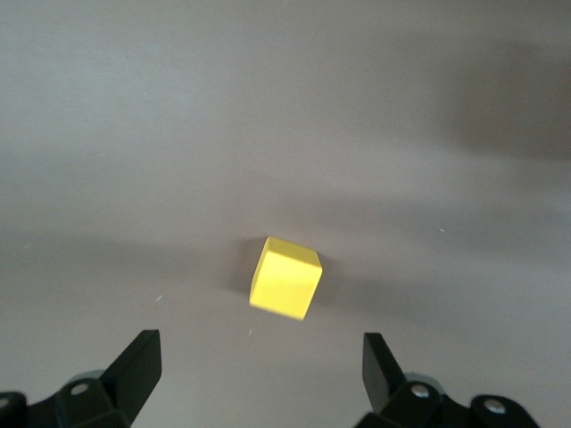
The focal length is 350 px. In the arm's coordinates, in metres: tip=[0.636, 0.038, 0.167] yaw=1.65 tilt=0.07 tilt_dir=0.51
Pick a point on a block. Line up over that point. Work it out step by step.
Block: pixel (285, 278)
Going straight down, the gripper lands at: (268, 261)
Error right in the image: about 0.014 m
Error up in the image: about -0.016 m
Image right, in the arm's axes = (cos(yaw), sin(yaw)) = (cos(1.65), sin(1.65)) = (-0.079, 0.997)
Image up, in the arm's axes = (-sin(yaw), cos(yaw)) = (-0.997, -0.079)
Move = error right * image right + error up * image up = 0.014 * (-0.079, 0.997) + (-0.016) * (-0.997, -0.079) = (0.015, 0.015) m
Goal = tip + move = (0.636, 0.038) + (0.015, 0.015) = (0.651, 0.053) m
Distance to move = sqrt(0.015^2 + 0.015^2) = 0.021 m
Already lined up (within 0.02 m)? 0.021 >= 0.02, so no
